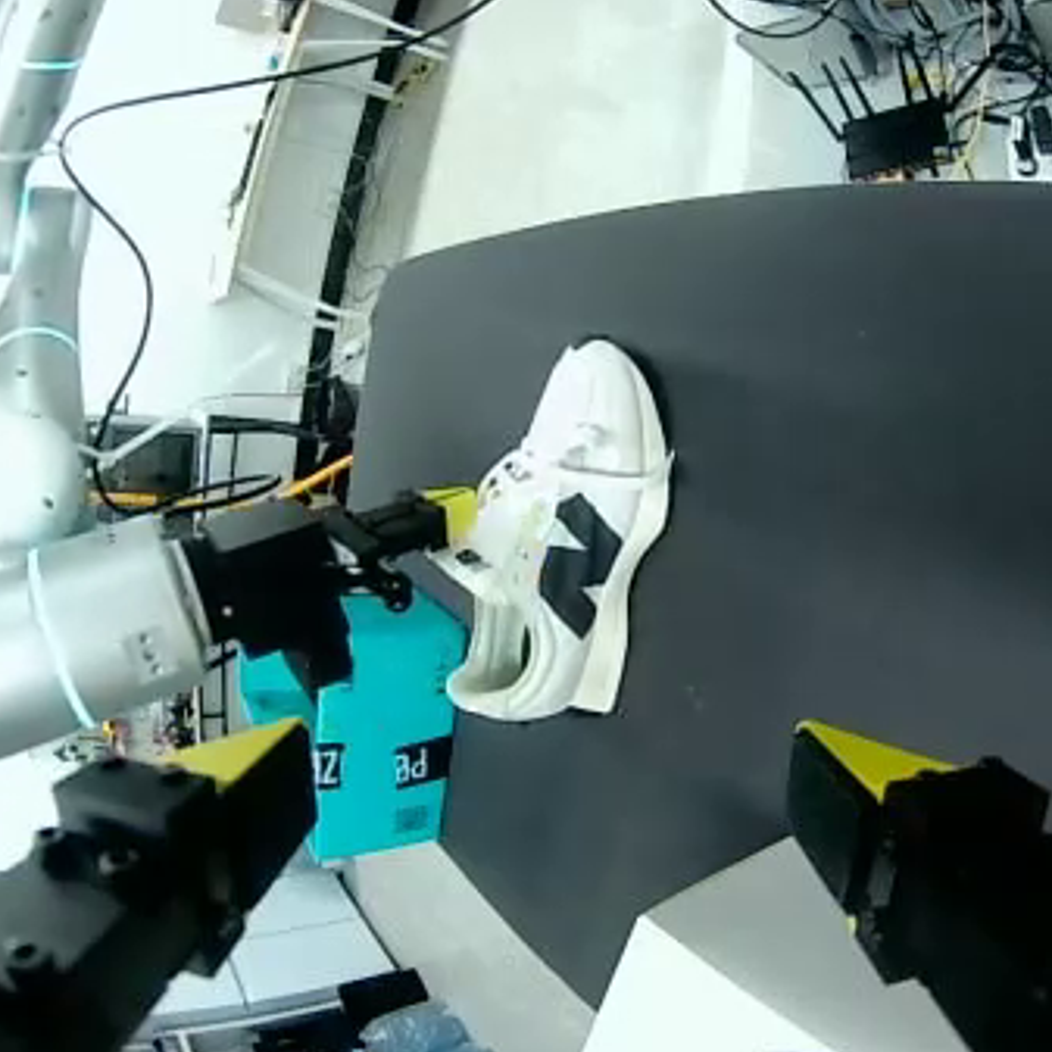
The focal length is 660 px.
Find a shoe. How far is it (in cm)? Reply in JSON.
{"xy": [560, 550], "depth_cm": 45.3}
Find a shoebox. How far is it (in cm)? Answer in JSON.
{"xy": [716, 1019], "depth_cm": 22.3}
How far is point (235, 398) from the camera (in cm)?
305.2
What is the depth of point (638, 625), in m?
0.48
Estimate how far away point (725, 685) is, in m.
0.41
